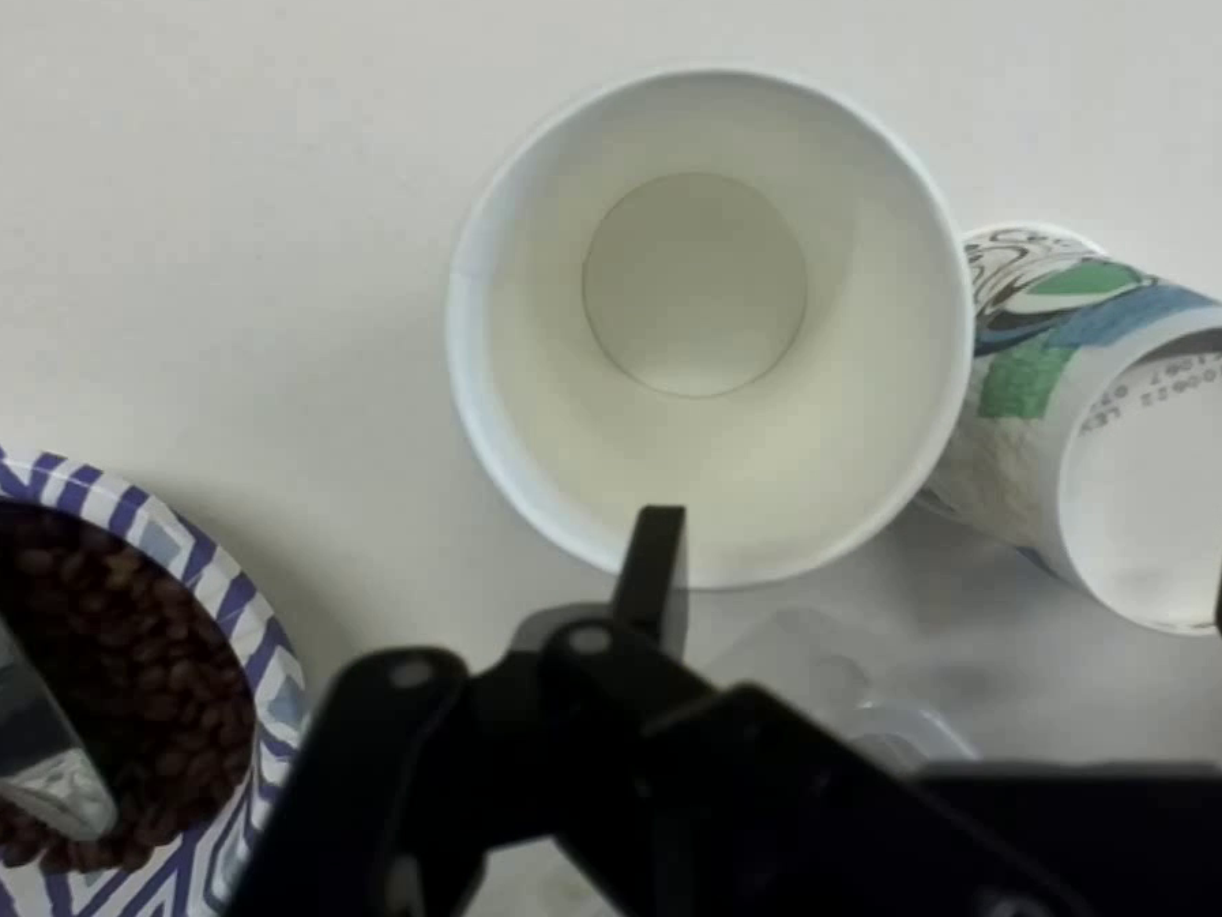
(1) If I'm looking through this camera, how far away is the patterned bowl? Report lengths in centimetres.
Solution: 23.5cm
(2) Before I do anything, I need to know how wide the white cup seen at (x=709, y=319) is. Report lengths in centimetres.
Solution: 8.8cm
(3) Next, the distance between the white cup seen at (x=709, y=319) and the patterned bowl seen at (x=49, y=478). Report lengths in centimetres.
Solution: 16.3cm
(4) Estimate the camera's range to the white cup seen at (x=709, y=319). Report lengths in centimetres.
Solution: 27.6cm
